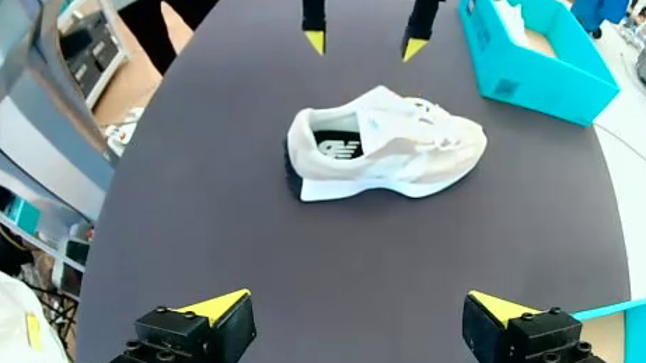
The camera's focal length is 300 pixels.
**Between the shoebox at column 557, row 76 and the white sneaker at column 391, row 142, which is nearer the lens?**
The white sneaker

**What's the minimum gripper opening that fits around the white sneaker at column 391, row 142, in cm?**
13.0 cm

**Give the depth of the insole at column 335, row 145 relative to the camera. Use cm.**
38.7 cm

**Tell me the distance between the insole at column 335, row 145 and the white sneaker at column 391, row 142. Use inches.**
3.8 in

